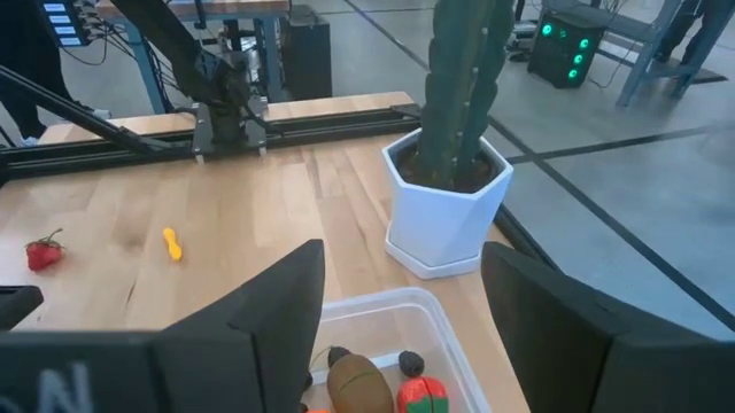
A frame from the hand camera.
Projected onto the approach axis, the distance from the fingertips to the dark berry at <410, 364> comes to 0.18 meters.
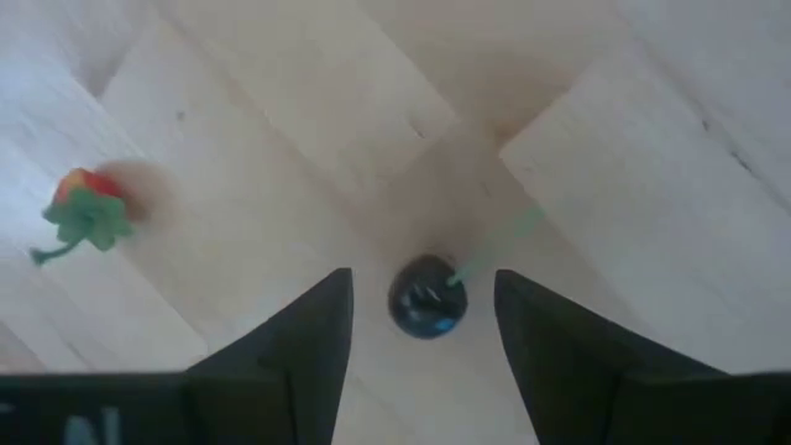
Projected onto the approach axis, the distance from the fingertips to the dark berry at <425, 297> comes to 0.01 meters.
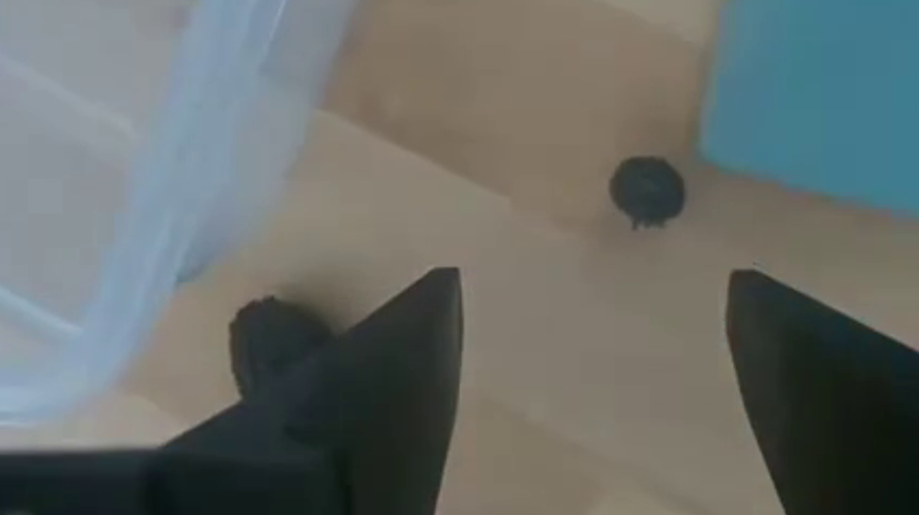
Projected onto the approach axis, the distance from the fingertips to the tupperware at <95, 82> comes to 0.07 meters.
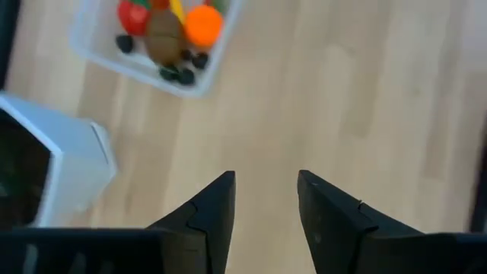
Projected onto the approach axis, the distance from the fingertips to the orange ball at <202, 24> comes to 0.26 meters.
